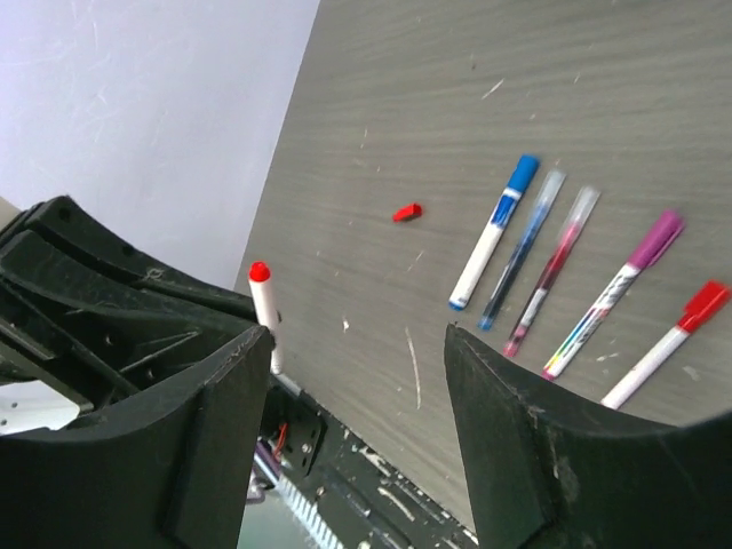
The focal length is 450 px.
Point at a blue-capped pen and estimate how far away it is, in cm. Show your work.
Location: (555, 177)
Opposite edges: (484, 328), (559, 170)
Span in pixels = √((559 - 484)² + (328 - 170)²) = 175 px
True span ≈ 14.0 cm
Distance = focal length × true span / span in pixels = 450 × 14.0 / 175 = 36.0 cm
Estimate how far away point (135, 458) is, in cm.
6.4
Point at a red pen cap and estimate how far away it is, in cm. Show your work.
Location: (713, 296)
Opposite edges: (683, 329), (723, 285)
Span in pixels = √((723 - 683)² + (329 - 285)²) = 59 px
True span ≈ 3.2 cm
Distance = focal length × true span / span in pixels = 450 × 3.2 / 59 = 24.4 cm
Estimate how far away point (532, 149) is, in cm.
38.2
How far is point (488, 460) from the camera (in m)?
0.099
